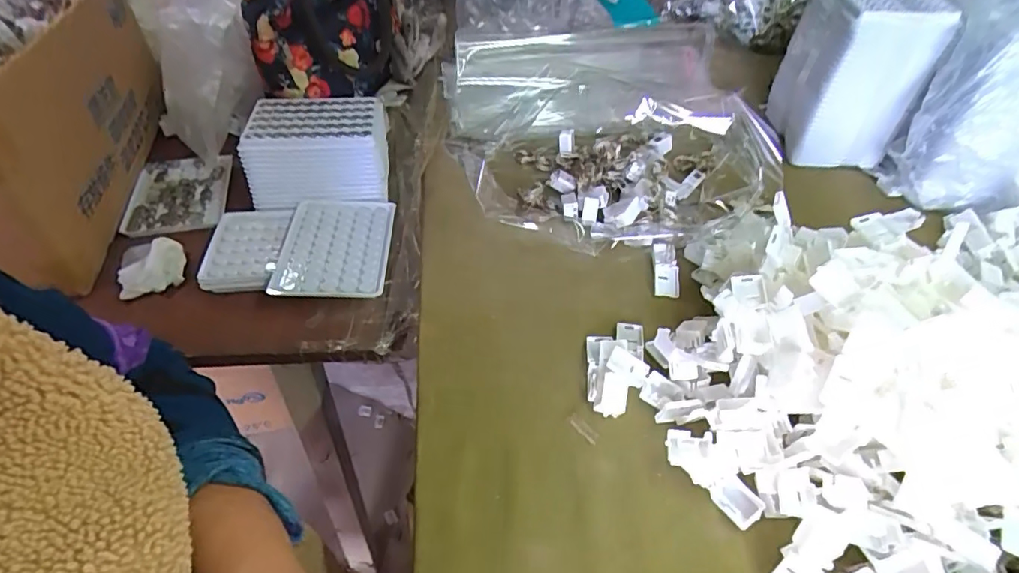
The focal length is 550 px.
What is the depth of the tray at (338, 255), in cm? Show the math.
Edge pixels: (266, 291), (395, 205)
Real size ≈ 14.2 cm
Size in pixels = √((395 − 266)² + (291 − 205)²) = 155 px
Depth = focal length × real size / size in pixels = 550 × 14.2 / 155 = 50.4 cm
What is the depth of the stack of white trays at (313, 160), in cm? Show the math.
Edge pixels: (237, 155), (388, 156)
Real size ≈ 15.2 cm
Size in pixels = √((388 − 237)² + (156 − 155)²) = 151 px
Depth = focal length × real size / size in pixels = 550 × 15.2 / 151 = 55.4 cm
